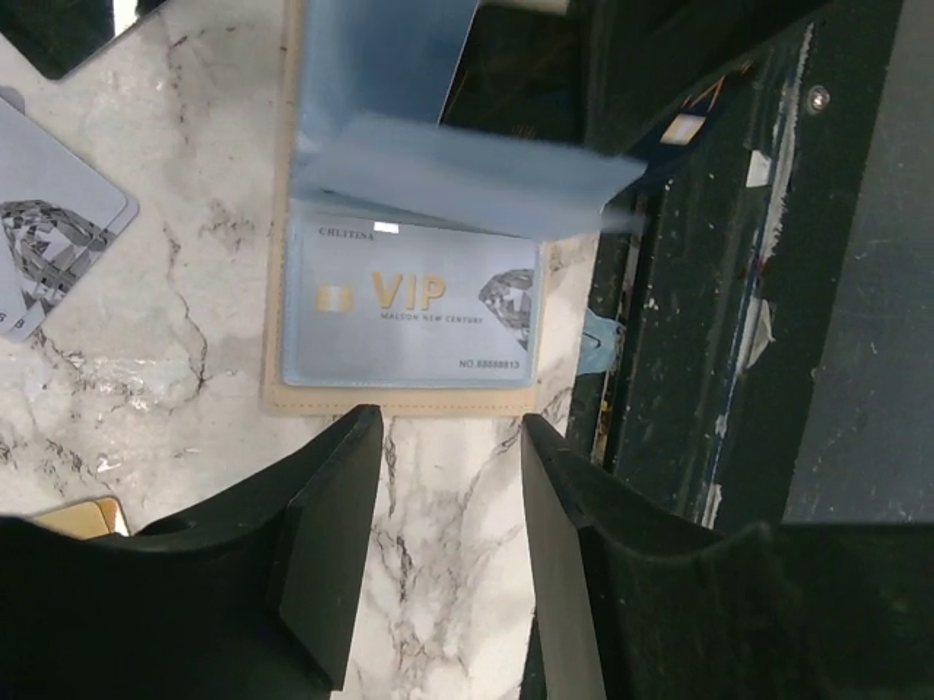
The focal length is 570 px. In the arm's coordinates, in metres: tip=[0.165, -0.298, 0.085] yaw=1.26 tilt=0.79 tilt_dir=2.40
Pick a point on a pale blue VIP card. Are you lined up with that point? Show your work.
Pale blue VIP card: pixel (416, 312)
Where the gripper would land if lowered straight down: (389, 383)
Error right in the image ~ 0.010 m
Error up in the image ~ 0.024 m
Image right, in the arm's axes = (cos(yaw), sin(yaw)) = (cos(1.26), sin(1.26)) = (0.306, 0.952)
Image up, in the arm's axes = (-sin(yaw), cos(yaw)) = (-0.952, 0.306)
Move = error right * image right + error up * image up = 0.010 * (0.306, 0.952) + 0.024 * (-0.952, 0.306) = (-0.020, 0.017) m
Target = tip + move = (0.165, -0.298) + (-0.020, 0.017) = (0.145, -0.281) m
Length of the move = sqrt((-0.020)**2 + 0.017**2) = 0.026 m
Lined up (within 0.02 m)? 0.026 >= 0.02, so no
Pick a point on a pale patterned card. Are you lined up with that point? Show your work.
Pale patterned card: pixel (44, 241)
Where the gripper would land if lowered straight down: (389, 383)
Error right in the image ~ -0.099 m
Error up in the image ~ 0.049 m
Image right, in the arm's axes = (cos(yaw), sin(yaw)) = (cos(1.26), sin(1.26)) = (0.306, 0.952)
Image up, in the arm's axes = (-sin(yaw), cos(yaw)) = (-0.952, 0.306)
Move = error right * image right + error up * image up = -0.099 * (0.306, 0.952) + 0.049 * (-0.952, 0.306) = (-0.077, -0.079) m
Target = tip + move = (0.165, -0.298) + (-0.077, -0.079) = (0.088, -0.377) m
Length of the move = sqrt((-0.077)**2 + (-0.079)**2) = 0.110 m
Lined up (within 0.02 m)? 0.110 >= 0.02, so no
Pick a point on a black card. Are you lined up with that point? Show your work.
Black card: pixel (59, 35)
Where the gripper would land if lowered straight down: (389, 383)
Error right in the image ~ -0.089 m
Error up in the image ~ 0.104 m
Image right, in the arm's axes = (cos(yaw), sin(yaw)) = (cos(1.26), sin(1.26)) = (0.306, 0.952)
Image up, in the arm's axes = (-sin(yaw), cos(yaw)) = (-0.952, 0.306)
Move = error right * image right + error up * image up = -0.089 * (0.306, 0.952) + 0.104 * (-0.952, 0.306) = (-0.126, -0.053) m
Target = tip + move = (0.165, -0.298) + (-0.126, -0.053) = (0.039, -0.351) m
Length of the move = sqrt((-0.126)**2 + (-0.053)**2) = 0.137 m
Lined up (within 0.02 m)? 0.137 >= 0.02, so no
